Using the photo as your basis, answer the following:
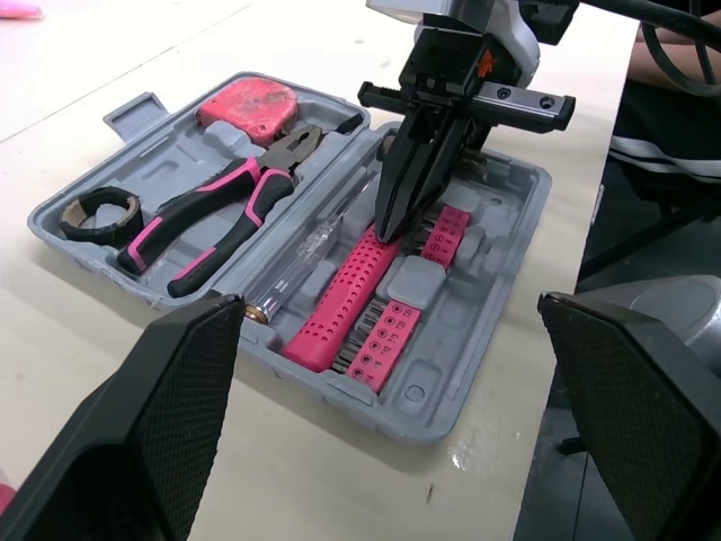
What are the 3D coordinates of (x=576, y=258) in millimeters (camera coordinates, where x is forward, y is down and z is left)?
(259, -8, -127)

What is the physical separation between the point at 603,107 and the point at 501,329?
256 mm

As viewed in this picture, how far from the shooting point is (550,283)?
245mm

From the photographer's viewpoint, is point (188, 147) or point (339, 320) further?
point (188, 147)

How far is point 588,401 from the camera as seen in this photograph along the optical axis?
0.084m

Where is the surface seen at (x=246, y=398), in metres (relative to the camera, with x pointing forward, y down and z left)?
(0.197, 0.056, 0.051)

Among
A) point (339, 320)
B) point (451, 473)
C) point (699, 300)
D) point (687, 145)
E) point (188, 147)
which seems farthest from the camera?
point (687, 145)

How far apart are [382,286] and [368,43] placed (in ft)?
1.006

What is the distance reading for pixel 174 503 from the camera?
2.66 inches

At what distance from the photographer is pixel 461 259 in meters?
0.239

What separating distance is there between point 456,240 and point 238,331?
6.58 inches

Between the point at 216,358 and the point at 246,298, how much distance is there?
129 mm

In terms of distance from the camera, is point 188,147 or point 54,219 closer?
point 54,219

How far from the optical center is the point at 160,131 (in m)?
0.293

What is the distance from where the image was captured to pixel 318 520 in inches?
6.63

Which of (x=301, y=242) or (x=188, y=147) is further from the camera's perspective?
(x=188, y=147)

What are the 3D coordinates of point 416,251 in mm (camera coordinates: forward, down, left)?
(241, -11, -30)

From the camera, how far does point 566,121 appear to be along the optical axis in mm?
187

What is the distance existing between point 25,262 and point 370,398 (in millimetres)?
208

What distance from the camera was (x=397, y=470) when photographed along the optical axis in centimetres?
17.9

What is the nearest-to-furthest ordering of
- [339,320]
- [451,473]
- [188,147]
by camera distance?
1. [451,473]
2. [339,320]
3. [188,147]

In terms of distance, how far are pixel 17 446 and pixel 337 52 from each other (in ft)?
1.257

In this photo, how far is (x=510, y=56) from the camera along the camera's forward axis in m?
0.209
